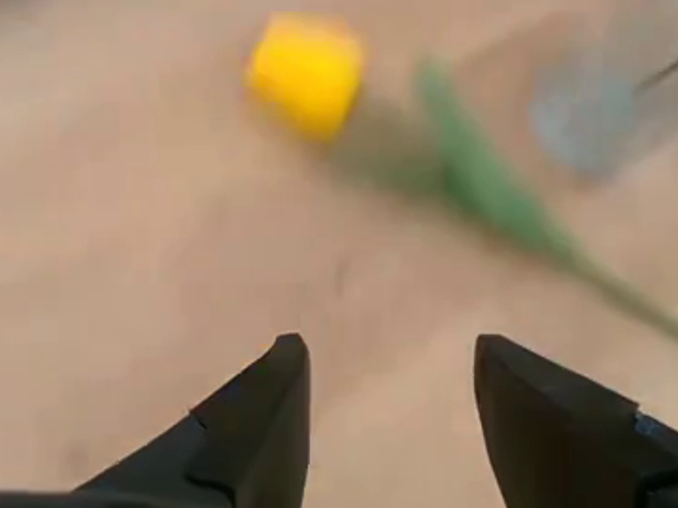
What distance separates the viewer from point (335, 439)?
0.727 ft

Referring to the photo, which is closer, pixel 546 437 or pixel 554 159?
pixel 546 437

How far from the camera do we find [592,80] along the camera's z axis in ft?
0.843

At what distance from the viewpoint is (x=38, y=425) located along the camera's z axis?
0.657 feet

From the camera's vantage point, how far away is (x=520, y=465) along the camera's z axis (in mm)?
87

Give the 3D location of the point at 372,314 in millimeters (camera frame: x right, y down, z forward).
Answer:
(13, 23, 236)

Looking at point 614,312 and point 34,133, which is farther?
point 614,312

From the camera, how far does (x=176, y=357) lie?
0.707 ft

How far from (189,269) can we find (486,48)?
164 mm

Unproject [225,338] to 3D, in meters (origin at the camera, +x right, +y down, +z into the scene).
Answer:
(-0.041, 0.031, 0.221)

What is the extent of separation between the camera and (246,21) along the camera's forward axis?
25.1 cm

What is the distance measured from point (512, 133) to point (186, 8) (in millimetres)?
146

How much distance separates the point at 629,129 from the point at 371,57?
11.2 cm

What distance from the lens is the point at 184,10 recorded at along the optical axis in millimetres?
246

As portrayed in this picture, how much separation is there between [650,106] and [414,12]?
106 mm

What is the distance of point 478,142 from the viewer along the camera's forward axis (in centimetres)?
25.9

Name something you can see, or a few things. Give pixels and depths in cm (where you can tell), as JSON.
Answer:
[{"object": "clear vase", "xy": [671, 51]}, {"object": "yellow bud", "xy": [306, 74], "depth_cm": 22.5}]

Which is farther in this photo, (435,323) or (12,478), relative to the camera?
(435,323)
